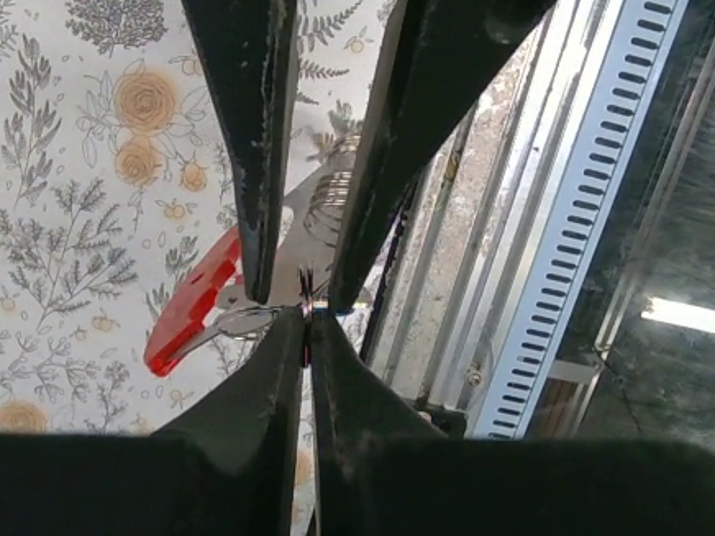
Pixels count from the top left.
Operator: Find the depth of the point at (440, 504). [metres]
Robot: About 0.034 metres from the camera.
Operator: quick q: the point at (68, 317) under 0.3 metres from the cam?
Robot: no
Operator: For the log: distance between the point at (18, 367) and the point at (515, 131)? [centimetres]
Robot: It's about 38.8 centimetres.
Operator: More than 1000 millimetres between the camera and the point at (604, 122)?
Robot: no
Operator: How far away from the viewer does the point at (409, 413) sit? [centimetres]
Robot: It's about 8.6 centimetres away.
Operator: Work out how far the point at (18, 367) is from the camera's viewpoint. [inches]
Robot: It's 17.7 inches away.
